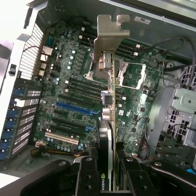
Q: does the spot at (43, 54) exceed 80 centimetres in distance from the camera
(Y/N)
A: N
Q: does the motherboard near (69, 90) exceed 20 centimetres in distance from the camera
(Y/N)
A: Y
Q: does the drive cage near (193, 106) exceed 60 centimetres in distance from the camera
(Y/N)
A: N
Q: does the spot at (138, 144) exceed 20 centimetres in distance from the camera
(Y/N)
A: Y
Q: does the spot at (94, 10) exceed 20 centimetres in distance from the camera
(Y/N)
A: Y
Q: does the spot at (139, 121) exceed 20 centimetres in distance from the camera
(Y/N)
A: Y
